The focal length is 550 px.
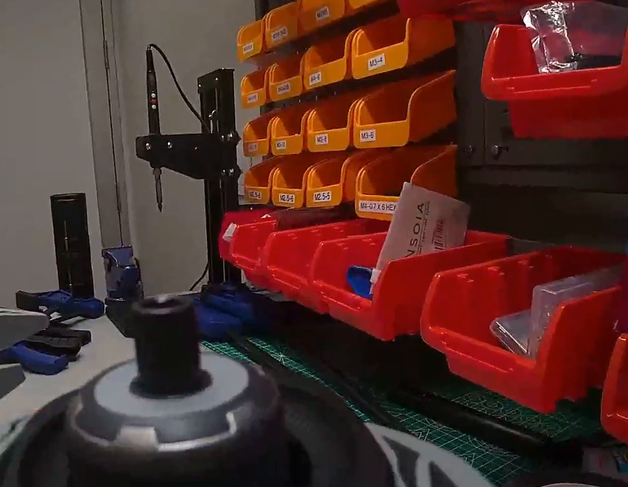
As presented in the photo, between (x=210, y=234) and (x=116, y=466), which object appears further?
(x=210, y=234)

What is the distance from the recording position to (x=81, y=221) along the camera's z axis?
832mm

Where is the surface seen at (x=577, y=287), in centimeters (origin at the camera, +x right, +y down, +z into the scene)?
(16.3, 2.6, 35.1)

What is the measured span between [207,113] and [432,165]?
16.07 inches

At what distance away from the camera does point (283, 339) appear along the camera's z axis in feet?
2.298

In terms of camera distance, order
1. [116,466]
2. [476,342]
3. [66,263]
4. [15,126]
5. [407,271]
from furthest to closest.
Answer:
[15,126] → [66,263] → [407,271] → [476,342] → [116,466]

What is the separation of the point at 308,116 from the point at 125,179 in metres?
1.834

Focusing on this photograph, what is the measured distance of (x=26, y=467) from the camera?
74 millimetres

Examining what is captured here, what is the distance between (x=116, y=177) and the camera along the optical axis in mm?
2365

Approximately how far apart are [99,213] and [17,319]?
2.278 m

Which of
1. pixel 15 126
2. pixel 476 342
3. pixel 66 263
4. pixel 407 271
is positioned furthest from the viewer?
pixel 15 126

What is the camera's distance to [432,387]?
0.581 m

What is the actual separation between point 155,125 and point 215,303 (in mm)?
280

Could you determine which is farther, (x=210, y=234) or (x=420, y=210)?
(x=210, y=234)

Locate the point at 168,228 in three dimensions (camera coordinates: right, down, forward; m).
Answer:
(-0.490, -0.058, 1.838)

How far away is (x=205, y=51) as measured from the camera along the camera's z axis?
54.55 inches

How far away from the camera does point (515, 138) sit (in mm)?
551

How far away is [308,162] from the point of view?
778mm

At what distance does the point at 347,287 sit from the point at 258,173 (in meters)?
0.389

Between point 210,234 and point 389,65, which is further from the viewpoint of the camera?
point 210,234

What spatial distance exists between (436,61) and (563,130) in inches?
11.65

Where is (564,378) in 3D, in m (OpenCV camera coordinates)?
(0.151, 0.079, 0.338)

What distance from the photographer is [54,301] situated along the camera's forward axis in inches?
29.42
